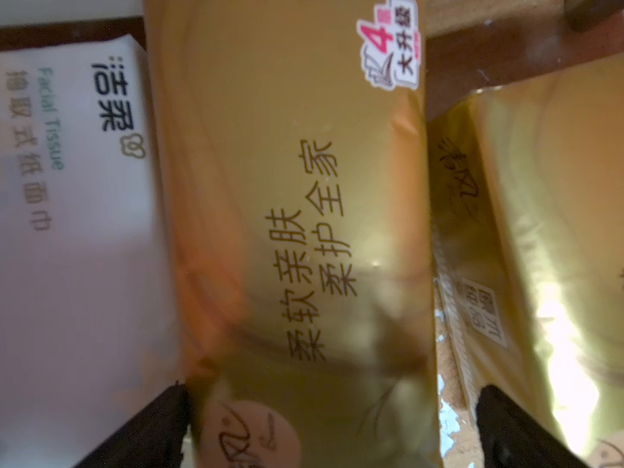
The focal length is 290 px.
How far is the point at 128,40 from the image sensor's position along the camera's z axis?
99 mm

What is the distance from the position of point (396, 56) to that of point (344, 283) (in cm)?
6.3

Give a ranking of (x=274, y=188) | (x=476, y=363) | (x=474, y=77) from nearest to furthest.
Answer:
(x=274, y=188), (x=476, y=363), (x=474, y=77)

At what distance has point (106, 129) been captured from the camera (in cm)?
9.8

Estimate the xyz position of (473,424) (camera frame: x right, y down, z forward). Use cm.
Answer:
(9.6, 10.5, 16.5)

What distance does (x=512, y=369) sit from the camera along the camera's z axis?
108mm

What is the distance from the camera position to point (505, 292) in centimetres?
9.9

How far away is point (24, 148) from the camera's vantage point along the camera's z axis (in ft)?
0.312

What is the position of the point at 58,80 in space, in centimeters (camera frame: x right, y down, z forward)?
(-7.9, -4.5, 9.6)

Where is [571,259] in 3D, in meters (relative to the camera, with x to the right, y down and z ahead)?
(0.085, 0.008, 0.089)

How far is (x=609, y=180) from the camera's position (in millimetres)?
88

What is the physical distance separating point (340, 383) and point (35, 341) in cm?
9.8

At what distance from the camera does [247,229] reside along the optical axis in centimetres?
8.2

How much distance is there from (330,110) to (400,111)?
0.021m

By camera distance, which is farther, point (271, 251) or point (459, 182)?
point (459, 182)

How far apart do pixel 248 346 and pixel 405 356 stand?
1.86 inches

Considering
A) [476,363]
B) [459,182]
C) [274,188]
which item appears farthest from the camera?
[476,363]

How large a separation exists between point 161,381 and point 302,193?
80mm

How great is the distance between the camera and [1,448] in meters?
0.100

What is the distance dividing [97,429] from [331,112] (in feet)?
0.404

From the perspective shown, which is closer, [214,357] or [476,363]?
[214,357]

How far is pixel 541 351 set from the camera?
0.093m
